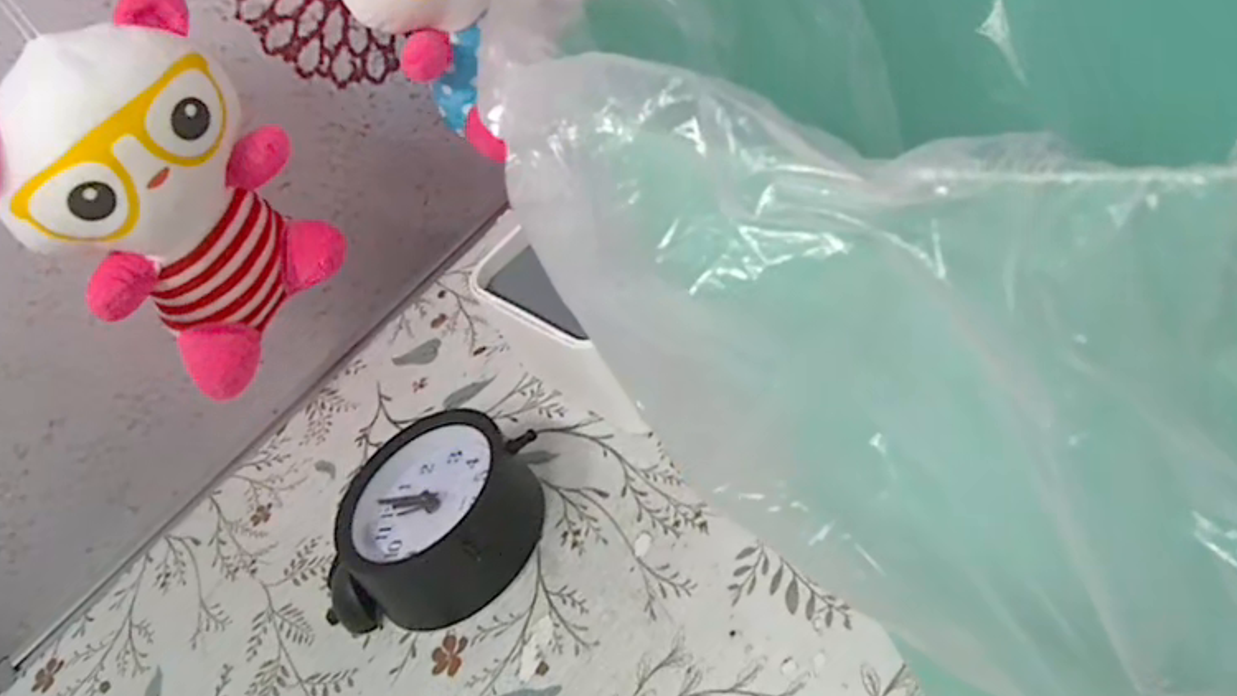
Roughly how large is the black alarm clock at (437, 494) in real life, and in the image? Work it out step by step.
Actual size ≈ 9.3 cm
Endpoints: (437, 413), (437, 629)
Size in pixels = 629 - 413 = 216 px
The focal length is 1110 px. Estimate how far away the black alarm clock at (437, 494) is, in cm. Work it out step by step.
Distance = focal length × actual size / size in pixels = 1110 × 9.3 / 216 = 47.8 cm
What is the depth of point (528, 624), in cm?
47.4
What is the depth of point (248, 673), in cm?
51.8
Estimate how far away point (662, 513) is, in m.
0.487
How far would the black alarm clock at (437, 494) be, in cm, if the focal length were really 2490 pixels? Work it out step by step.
Distance = focal length × actual size / size in pixels = 2490 × 9.3 / 216 = 107.2 cm
